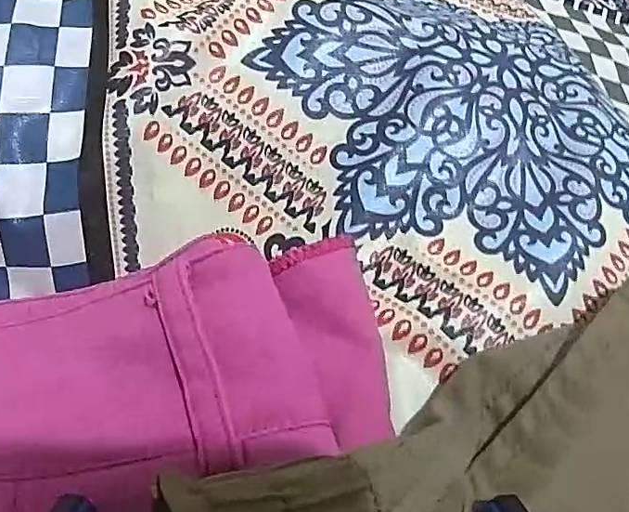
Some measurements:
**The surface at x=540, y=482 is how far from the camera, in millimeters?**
About 107 millimeters.

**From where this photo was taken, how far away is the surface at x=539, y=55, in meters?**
I'd estimate 0.174 meters.

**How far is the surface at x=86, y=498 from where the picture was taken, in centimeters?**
About 10.3 centimeters from the camera.

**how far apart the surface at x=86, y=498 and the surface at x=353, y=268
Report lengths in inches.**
They're about 3.1 inches apart.

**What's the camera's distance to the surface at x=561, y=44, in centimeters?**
Somewhere near 19.4 centimeters.

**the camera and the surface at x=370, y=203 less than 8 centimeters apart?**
No.

